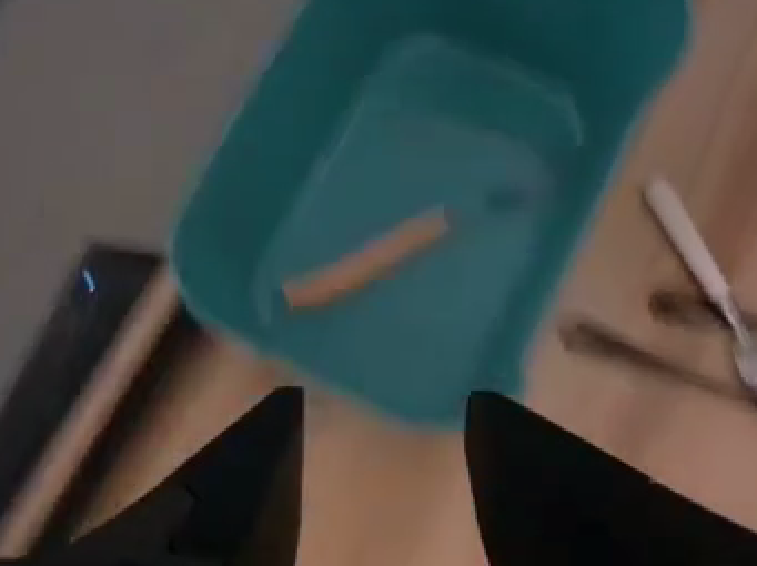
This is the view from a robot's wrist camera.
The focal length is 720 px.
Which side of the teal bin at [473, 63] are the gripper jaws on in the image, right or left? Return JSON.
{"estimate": "left"}
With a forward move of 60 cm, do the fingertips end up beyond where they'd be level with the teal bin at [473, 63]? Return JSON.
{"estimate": true}
